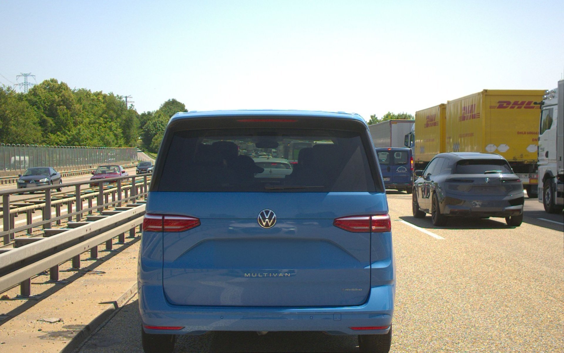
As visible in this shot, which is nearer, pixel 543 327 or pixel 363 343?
pixel 363 343

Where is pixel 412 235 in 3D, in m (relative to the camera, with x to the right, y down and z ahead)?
(2.68, 1.25, 20.31)

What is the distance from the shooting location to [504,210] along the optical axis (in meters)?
22.0

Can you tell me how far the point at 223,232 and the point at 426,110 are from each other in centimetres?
4766

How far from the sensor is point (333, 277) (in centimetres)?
688

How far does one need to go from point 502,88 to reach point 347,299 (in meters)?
31.8

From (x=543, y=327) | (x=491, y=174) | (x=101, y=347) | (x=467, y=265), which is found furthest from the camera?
(x=491, y=174)

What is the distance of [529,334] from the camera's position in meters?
8.85

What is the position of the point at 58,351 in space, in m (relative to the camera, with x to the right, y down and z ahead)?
(-1.67, 1.34, 7.59)

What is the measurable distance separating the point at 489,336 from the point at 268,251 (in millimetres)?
2733

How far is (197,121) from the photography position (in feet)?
22.9

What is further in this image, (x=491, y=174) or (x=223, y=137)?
(x=491, y=174)

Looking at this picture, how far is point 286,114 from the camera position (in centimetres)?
753

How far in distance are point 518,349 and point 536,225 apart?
1607cm

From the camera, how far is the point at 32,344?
7907mm

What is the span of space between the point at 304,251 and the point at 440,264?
8.18 meters

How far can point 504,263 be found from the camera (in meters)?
15.0

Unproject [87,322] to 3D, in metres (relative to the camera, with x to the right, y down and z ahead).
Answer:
(-1.72, 1.32, 8.99)

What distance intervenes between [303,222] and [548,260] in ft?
31.7

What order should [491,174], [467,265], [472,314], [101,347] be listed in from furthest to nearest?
1. [491,174]
2. [467,265]
3. [472,314]
4. [101,347]

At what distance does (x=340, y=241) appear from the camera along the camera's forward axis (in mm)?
6863

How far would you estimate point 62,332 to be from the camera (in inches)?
332

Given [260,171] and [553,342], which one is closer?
[260,171]
